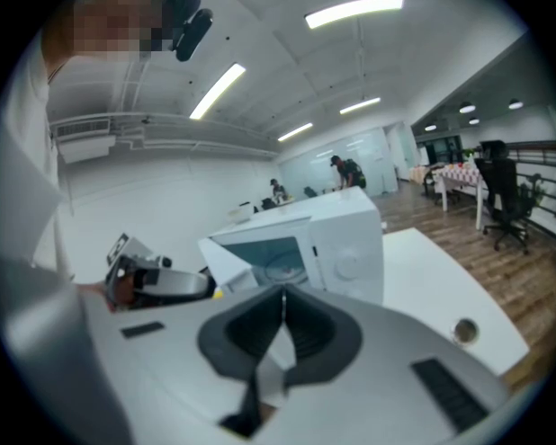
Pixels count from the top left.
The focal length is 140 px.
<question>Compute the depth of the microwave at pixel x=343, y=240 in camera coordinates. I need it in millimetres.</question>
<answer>178mm.</answer>
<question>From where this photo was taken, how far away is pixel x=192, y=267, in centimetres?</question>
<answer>261.2cm.</answer>
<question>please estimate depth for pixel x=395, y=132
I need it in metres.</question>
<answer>3.165m.</answer>
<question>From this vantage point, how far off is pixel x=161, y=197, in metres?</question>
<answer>2.297m.</answer>
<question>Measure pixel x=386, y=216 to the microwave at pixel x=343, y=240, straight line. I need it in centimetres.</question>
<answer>335.7cm.</answer>
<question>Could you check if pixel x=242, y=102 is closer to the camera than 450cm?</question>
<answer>Yes.</answer>
